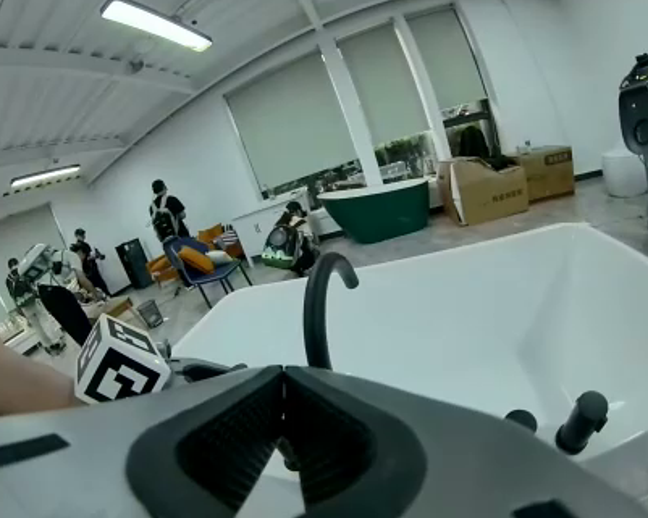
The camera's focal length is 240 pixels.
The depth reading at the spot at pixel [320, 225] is 3.3 m.
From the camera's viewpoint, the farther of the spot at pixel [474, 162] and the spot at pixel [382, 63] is the spot at pixel [382, 63].
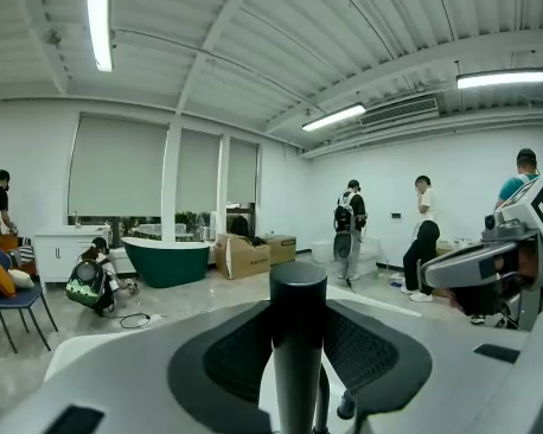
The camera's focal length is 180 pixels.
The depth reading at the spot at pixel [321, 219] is 4.1 m.
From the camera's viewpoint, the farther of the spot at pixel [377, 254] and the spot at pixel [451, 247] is the spot at pixel [377, 254].
